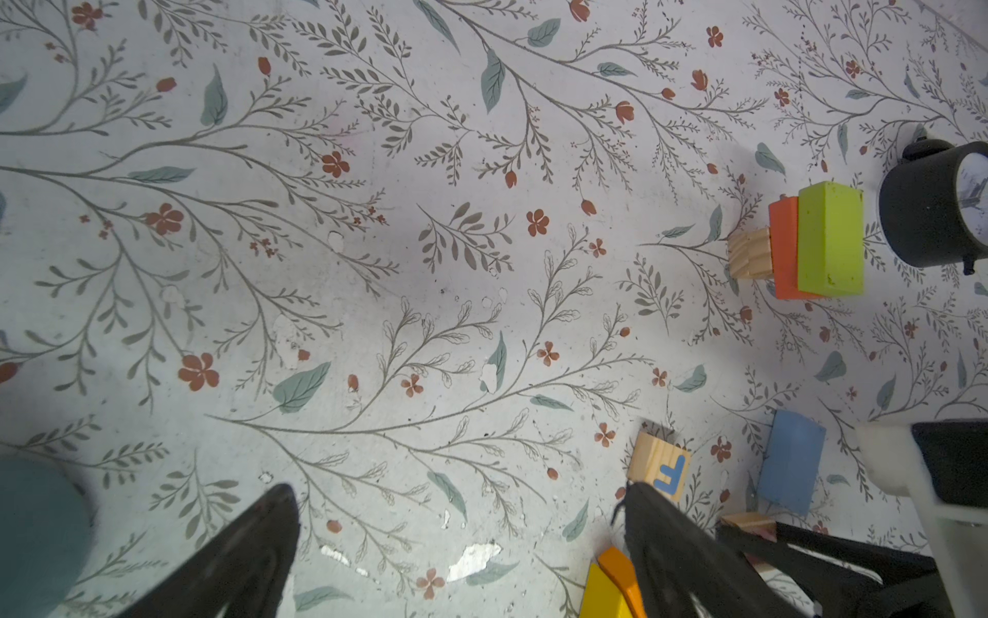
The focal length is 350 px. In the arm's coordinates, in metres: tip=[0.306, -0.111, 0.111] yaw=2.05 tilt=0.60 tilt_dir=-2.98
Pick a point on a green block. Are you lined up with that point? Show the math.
Green block: at (831, 204)
Going straight down, the gripper lands at: (424, 418)
Offset right in the picture ≈ 0.233 m
Offset up in the picture ≈ 0.114 m
Picture right, in the arm's axes = (cos(yaw), sin(yaw)) = (cos(2.05), sin(2.05)) = (-0.461, 0.887)
Picture up, in the arm's axes = (-sin(yaw), cos(yaw)) = (-0.887, -0.461)
Move = offset right × picture right + offset up × picture up = 0.233 × (-0.461, 0.887) + 0.114 × (-0.887, -0.461) = (-0.209, 0.154) m
New position = tip + move = (0.306, -0.111) + (-0.209, 0.154) = (0.097, 0.043) m
Length of the move = √((-0.209)² + 0.154²) = 0.260 m
Lined up (within 0.02 m)? 0.260 ≥ 0.02, so no
